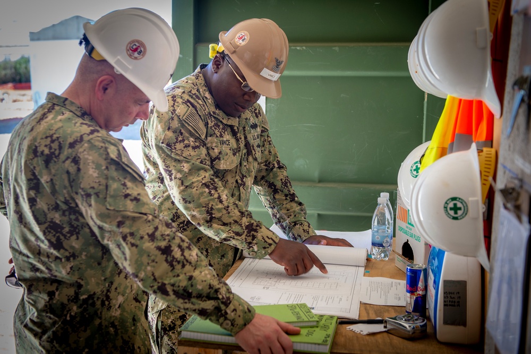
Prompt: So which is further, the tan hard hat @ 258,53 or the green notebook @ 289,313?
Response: the tan hard hat

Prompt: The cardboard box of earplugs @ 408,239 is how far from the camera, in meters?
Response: approx. 2.120m

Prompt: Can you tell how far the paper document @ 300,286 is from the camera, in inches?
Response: approx. 78.3in

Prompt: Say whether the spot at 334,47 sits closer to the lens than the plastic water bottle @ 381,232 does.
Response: no

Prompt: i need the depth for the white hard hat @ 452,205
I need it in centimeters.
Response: approx. 155.3cm

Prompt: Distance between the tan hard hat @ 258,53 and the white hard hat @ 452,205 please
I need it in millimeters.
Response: approx. 836mm

